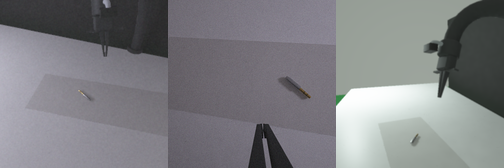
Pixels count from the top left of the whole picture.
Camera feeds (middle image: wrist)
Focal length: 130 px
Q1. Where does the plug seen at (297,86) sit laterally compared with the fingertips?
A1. Right: 8.9 centimeters

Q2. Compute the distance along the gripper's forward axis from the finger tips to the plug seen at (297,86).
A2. 15.1 centimeters

